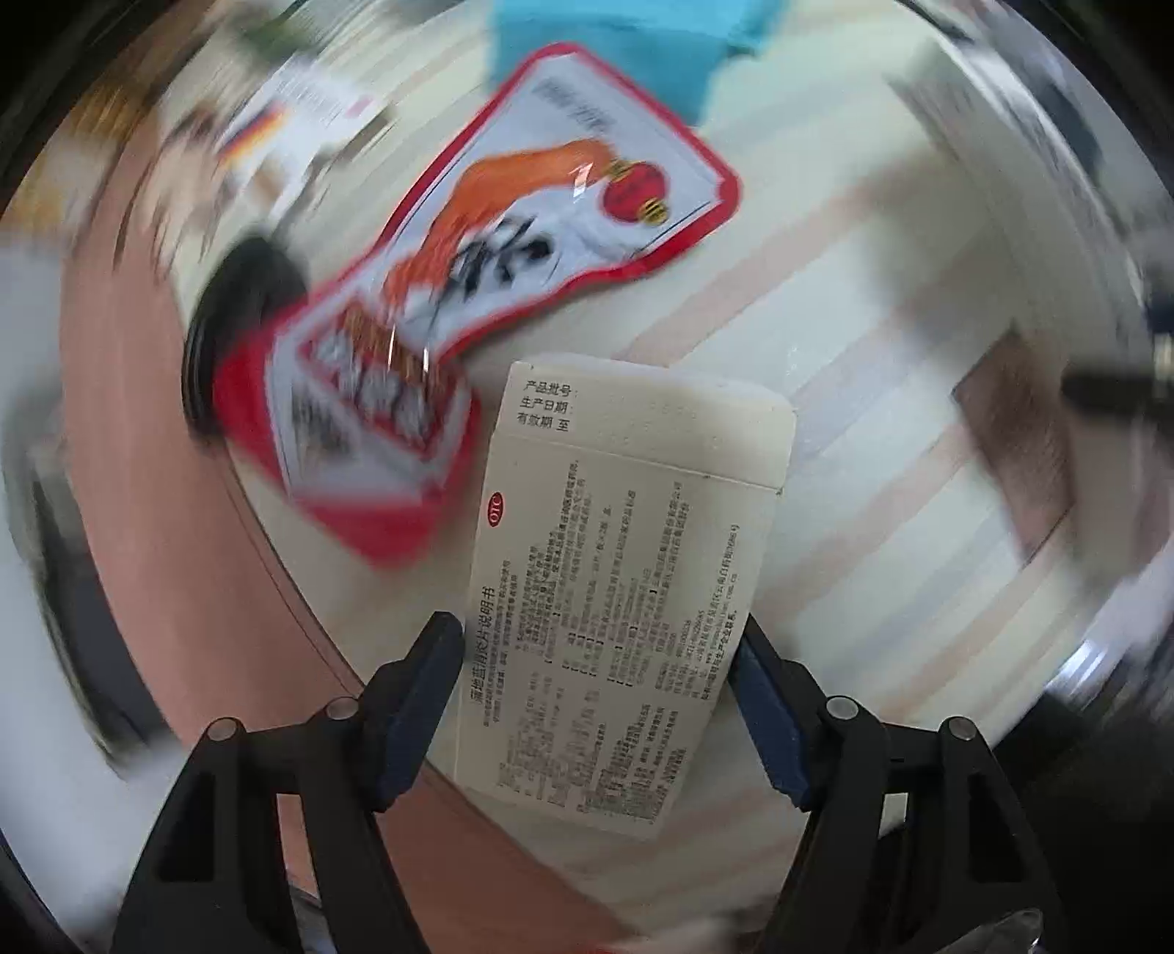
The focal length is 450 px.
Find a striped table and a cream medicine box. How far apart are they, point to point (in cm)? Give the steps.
Striped table: at (843, 410), depth ≈ 11.7 cm
Cream medicine box: at (624, 579), depth ≈ 11.0 cm
Difference across the image ≈ 8.2 cm
Depth difference = 11.7 - 11.0 = 0.7 cm
Distance = √(difference across the image² + depth difference²) = √(8.2² + 0.7²) = 8.2 cm
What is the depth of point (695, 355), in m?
0.12
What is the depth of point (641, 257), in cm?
12.3
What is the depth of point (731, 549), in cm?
10.4
